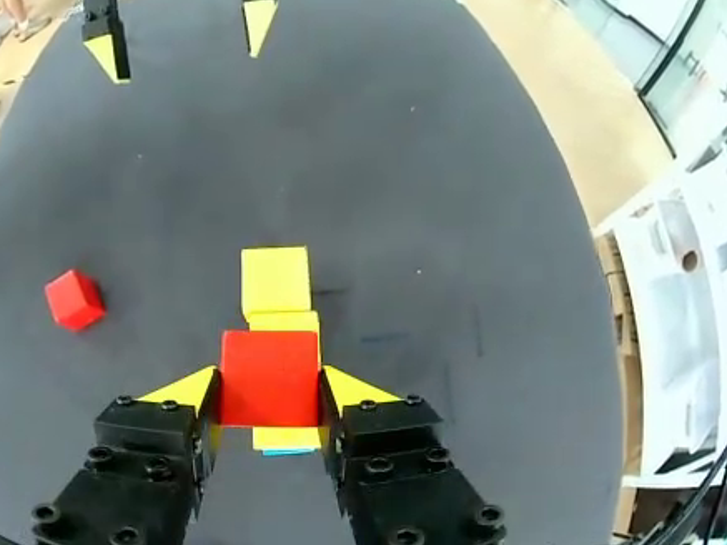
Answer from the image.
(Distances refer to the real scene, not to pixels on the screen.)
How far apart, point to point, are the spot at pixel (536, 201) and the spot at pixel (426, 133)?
Roughly 12.9 cm
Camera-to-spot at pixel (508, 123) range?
Roughly 35.2 cm
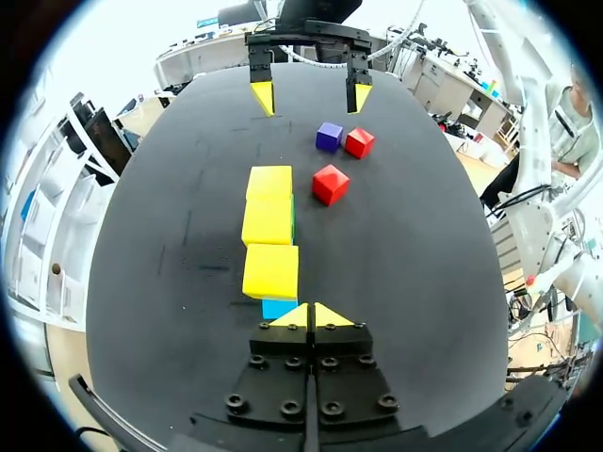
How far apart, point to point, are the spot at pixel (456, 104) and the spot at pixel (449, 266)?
Roughly 201.2 cm
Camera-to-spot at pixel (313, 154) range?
Roughly 27.2 cm
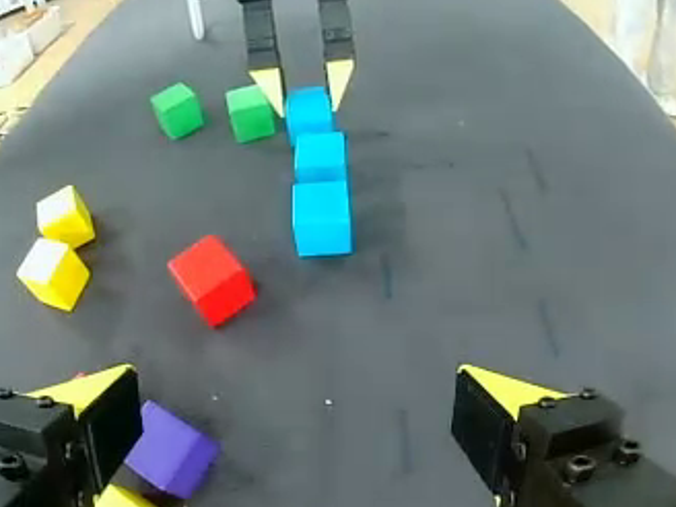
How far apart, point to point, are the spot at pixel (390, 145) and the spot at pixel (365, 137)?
Roughly 2.1 cm
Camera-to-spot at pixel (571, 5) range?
Roughly 221.0 cm
